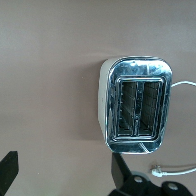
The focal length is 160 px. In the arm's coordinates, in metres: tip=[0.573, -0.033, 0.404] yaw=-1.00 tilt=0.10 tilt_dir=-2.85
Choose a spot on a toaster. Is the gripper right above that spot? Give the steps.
Toaster: pixel (135, 105)
Where the gripper would land: (75, 90)
Error right in the picture ≈ 0.148 m
Error up in the picture ≈ -0.005 m
Picture right, in the arm's axes = (cos(yaw), sin(yaw)) = (cos(-1.00), sin(-1.00)) = (0.540, -0.841)
Picture up, in the arm's axes = (-sin(yaw), cos(yaw)) = (0.841, 0.540)
Move = error right × picture right + error up × picture up = 0.148 × (0.540, -0.841) + (-0.005) × (0.841, 0.540) = (0.076, -0.127) m
Target = tip + move = (0.573, -0.033) + (0.076, -0.127) = (0.649, -0.160) m
Length of the move = √(0.076² + (-0.127)²) = 0.148 m
Lined up (within 0.02 m)? 0.148 ≥ 0.02, so no
